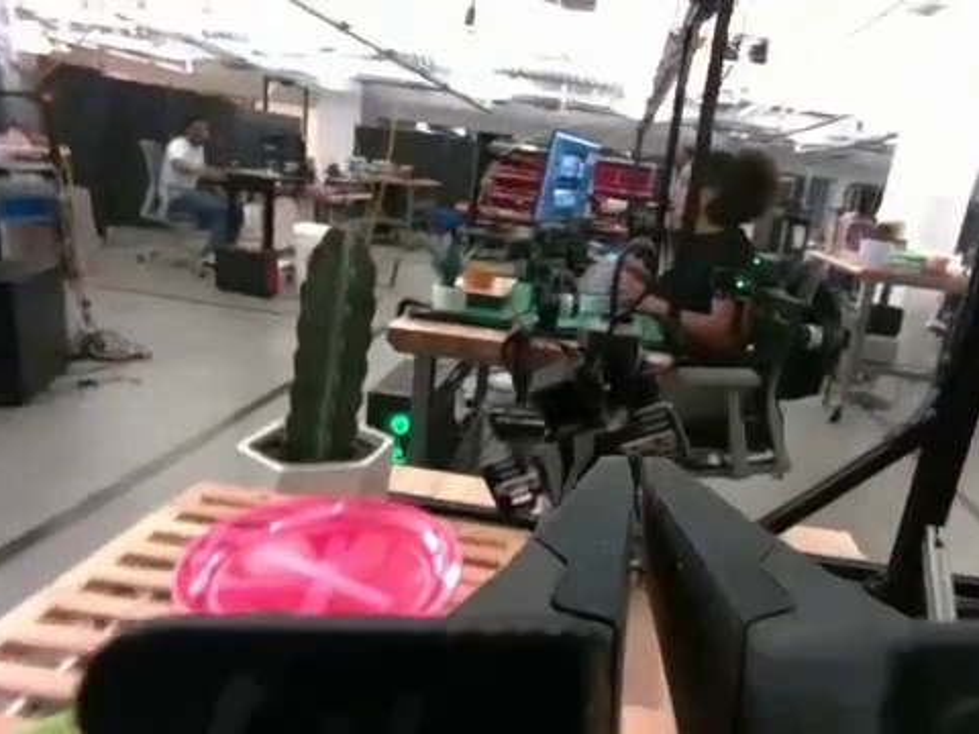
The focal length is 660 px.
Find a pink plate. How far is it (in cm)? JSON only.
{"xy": [317, 557], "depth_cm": 41.6}
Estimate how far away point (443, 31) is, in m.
5.131
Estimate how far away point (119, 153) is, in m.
5.313
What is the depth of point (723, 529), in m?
0.077
